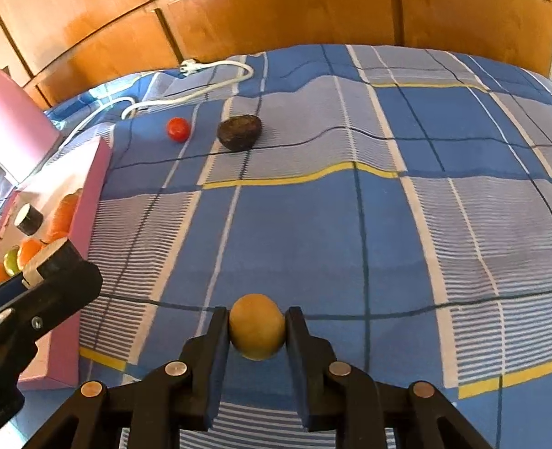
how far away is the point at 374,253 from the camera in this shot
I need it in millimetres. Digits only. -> 157
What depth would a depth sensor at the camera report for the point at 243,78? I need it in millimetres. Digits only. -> 345
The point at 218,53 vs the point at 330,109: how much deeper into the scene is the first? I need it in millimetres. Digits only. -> 172
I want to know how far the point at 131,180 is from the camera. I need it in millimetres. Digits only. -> 265
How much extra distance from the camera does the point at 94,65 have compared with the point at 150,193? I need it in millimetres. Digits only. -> 176
